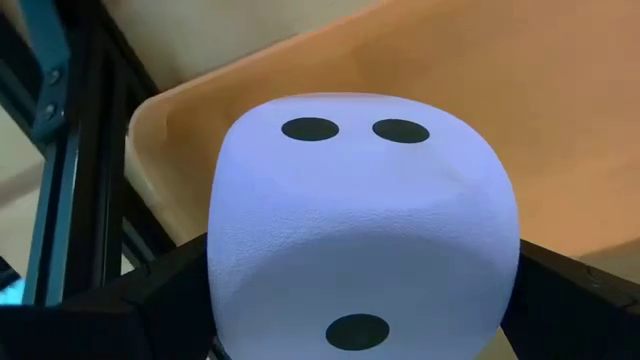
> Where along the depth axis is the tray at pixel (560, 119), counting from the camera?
Its depth is about 17.1 cm.
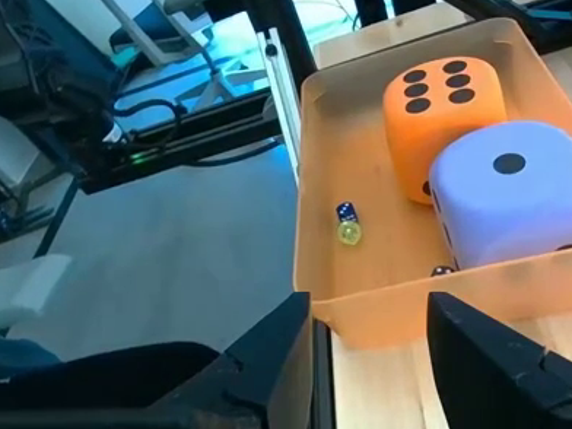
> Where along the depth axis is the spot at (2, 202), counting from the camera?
Its depth is about 248.7 cm.
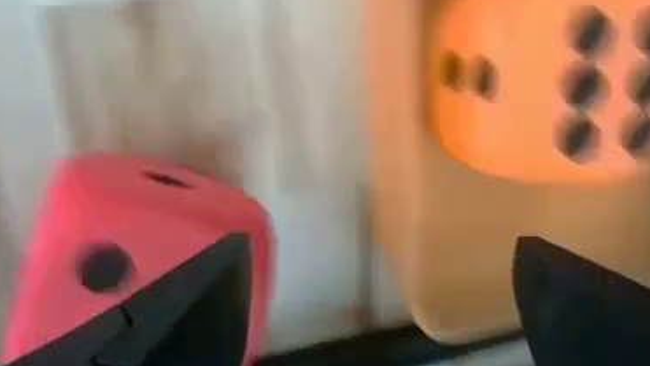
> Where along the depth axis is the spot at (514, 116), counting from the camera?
Its depth is about 20.6 cm.
